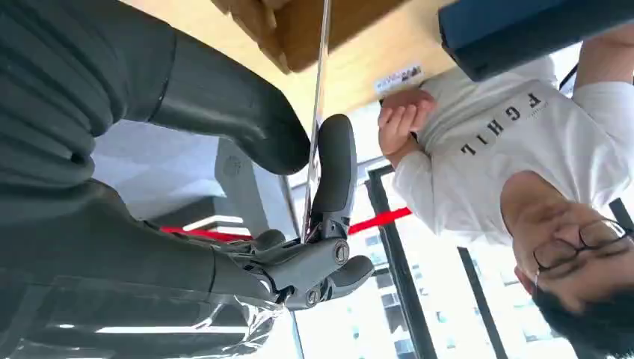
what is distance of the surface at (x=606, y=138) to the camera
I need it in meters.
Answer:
Roughly 0.602 meters.
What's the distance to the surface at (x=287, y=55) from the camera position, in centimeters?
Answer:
Roughly 27.1 centimeters.
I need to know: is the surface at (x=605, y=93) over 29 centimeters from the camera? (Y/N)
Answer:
Y.
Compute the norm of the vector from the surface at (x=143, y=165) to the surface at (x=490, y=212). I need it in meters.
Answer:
Roughly 2.256 meters.
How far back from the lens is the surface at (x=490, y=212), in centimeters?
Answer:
Roughly 67.1 centimeters.
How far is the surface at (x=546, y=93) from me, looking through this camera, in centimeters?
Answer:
Roughly 68.5 centimeters.
